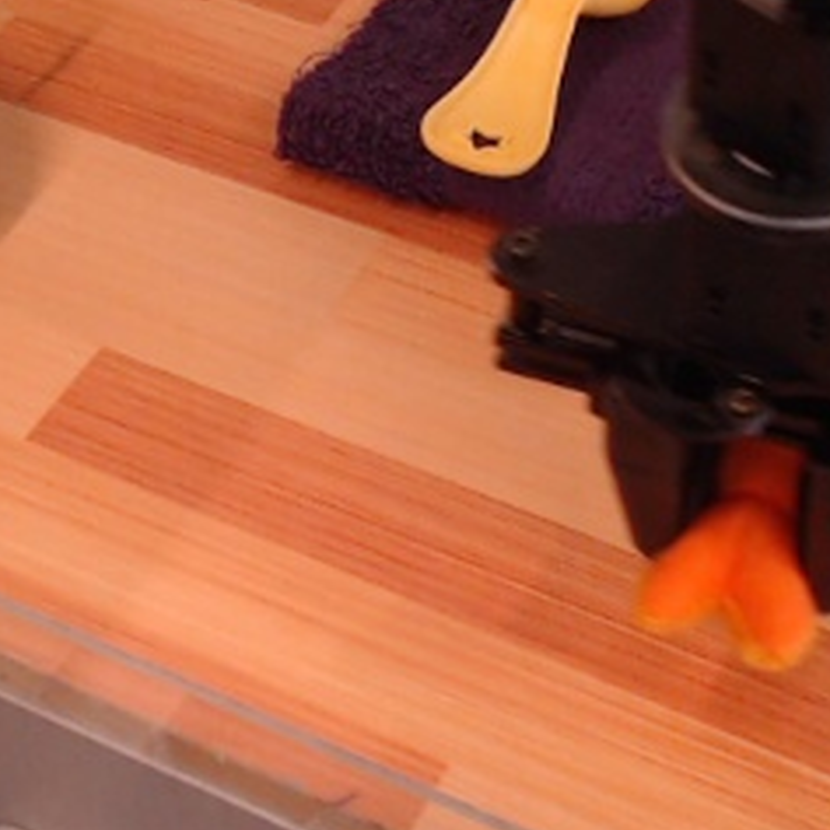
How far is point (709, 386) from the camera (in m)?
0.368
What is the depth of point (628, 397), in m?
0.365
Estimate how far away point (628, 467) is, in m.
0.379
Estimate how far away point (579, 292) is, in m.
0.361
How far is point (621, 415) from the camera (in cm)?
36.8
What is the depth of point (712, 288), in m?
0.338
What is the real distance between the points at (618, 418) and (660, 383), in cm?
1.0
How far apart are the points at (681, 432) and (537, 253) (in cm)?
4.0
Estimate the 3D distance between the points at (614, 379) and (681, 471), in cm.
2.5
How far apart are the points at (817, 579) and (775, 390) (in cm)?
5.3
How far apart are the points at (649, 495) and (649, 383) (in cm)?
2.8
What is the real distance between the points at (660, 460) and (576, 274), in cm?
3.7
